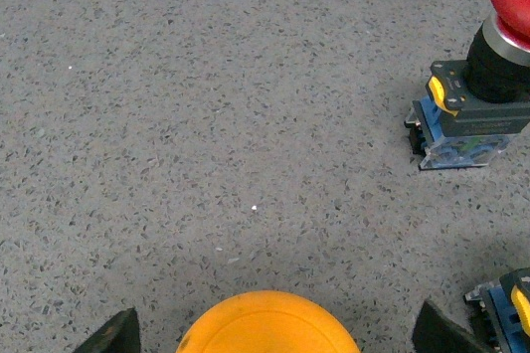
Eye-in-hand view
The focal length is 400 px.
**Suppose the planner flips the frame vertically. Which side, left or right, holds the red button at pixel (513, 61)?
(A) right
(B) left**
(A) right

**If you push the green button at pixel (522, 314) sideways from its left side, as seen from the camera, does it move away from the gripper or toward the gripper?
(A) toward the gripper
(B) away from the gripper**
(B) away from the gripper

